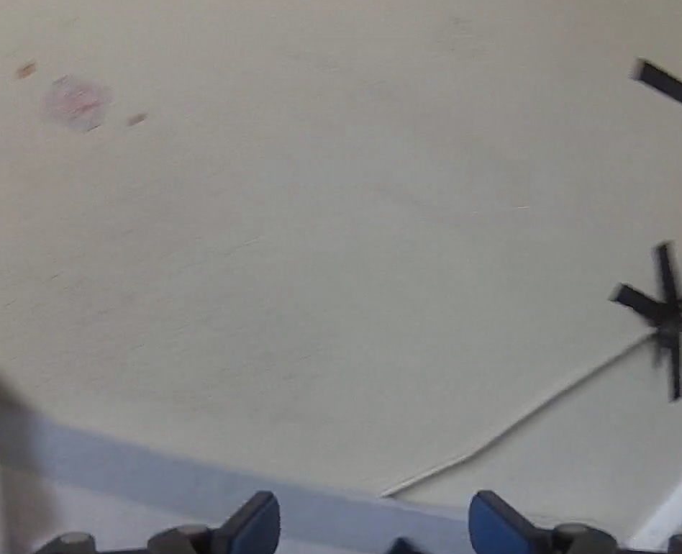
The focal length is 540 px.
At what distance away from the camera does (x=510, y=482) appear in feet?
1.58

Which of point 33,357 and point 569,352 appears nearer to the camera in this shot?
point 33,357

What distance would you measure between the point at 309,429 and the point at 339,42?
10.97 inches

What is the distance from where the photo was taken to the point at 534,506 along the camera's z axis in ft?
1.67

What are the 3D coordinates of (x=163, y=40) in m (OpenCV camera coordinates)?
(-0.101, -0.138, 0.275)

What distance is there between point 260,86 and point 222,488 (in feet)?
0.87

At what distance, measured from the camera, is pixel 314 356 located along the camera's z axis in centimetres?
37.9

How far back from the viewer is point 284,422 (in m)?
0.40

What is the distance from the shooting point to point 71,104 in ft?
0.91

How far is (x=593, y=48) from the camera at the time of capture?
32.2 centimetres

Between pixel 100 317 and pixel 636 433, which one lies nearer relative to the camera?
pixel 100 317

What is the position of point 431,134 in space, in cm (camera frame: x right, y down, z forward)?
(5.5, -9.2, 33.1)

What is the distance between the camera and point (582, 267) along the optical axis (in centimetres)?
39.5

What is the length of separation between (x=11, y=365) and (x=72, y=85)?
0.640 ft

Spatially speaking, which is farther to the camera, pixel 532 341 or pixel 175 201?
pixel 532 341

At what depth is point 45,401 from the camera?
341mm

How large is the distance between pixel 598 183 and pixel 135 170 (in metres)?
0.32
